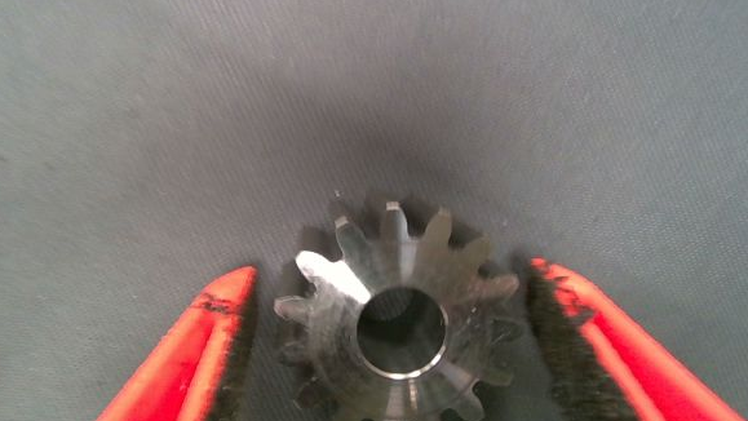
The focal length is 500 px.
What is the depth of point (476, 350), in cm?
8.2
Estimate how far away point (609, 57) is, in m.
0.106
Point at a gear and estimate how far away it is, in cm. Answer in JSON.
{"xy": [401, 322], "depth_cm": 8.7}
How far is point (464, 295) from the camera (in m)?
0.081
